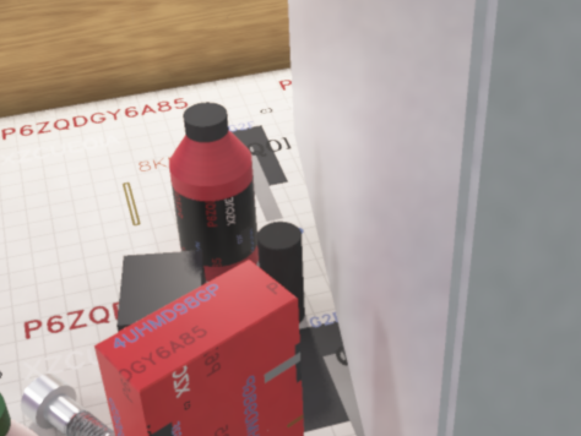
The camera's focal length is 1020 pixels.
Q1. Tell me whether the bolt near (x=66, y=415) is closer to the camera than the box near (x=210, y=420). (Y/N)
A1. N

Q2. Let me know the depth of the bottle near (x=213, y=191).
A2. 69.0 centimeters

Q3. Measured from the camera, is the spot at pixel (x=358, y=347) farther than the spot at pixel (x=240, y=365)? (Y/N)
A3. Y

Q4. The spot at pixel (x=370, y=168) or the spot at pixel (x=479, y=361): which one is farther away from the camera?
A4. the spot at pixel (x=370, y=168)

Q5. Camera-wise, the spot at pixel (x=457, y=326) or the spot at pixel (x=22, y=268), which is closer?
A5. the spot at pixel (x=457, y=326)

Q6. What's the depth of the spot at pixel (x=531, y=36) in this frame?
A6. 28.0 centimeters

